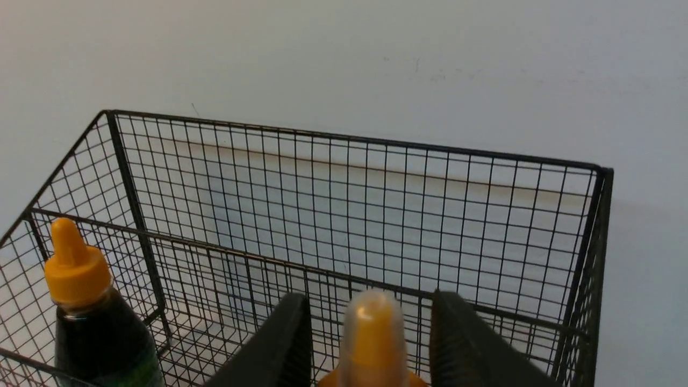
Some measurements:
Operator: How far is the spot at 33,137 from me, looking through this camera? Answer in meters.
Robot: approximately 0.536 meters
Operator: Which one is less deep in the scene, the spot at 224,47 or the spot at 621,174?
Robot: the spot at 621,174
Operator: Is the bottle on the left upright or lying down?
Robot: upright
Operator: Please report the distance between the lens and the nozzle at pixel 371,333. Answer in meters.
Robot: approximately 0.102 meters
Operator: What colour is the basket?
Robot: black
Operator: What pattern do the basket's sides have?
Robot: a wire grid
